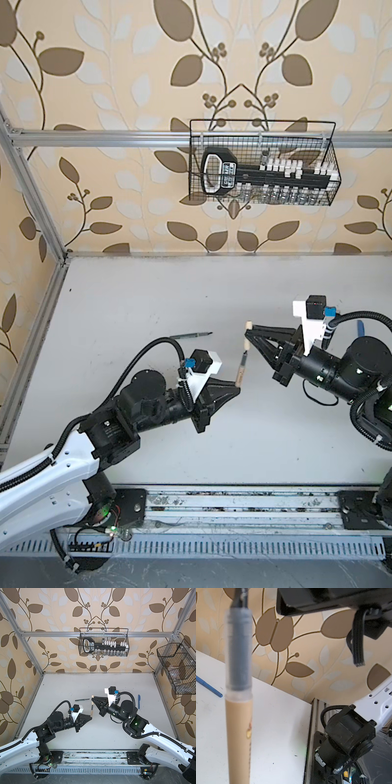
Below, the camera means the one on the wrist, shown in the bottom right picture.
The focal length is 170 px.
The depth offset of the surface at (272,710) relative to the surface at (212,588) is -9 centimeters.
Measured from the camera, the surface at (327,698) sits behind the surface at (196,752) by 45 centimeters.
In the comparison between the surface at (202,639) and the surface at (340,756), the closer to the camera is the surface at (340,756).
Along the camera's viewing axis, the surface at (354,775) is 47 centimeters out.
